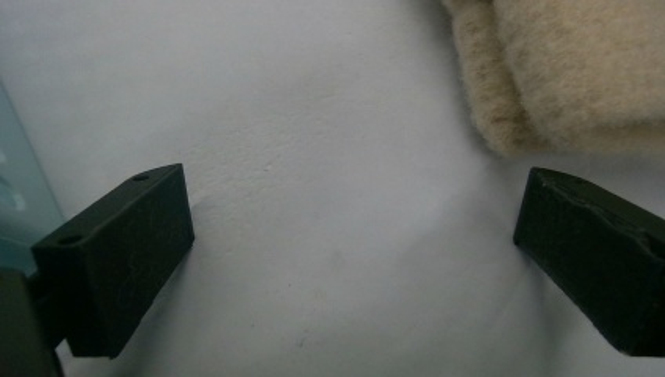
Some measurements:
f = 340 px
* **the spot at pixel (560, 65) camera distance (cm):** 8.2
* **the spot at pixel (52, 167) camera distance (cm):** 10.3
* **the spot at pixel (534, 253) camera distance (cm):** 8.4
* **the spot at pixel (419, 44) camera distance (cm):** 12.8
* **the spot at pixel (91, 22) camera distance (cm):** 12.7
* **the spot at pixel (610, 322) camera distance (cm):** 6.1
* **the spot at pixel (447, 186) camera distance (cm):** 10.4
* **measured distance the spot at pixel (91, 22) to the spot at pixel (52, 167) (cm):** 6.1
